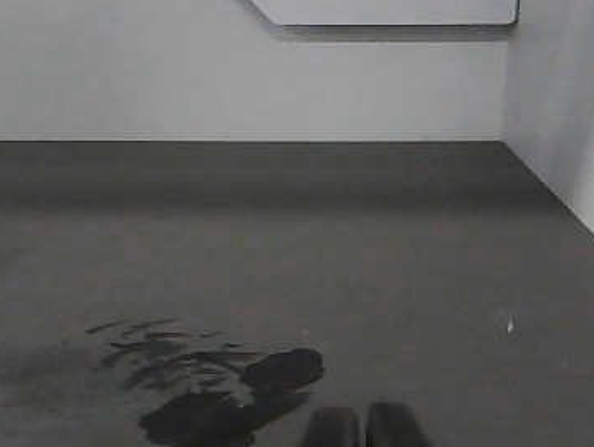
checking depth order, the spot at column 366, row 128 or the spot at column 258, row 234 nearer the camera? The spot at column 258, row 234.
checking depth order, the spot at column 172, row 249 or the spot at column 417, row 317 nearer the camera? The spot at column 417, row 317.
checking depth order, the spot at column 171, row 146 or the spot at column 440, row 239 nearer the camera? The spot at column 440, row 239.
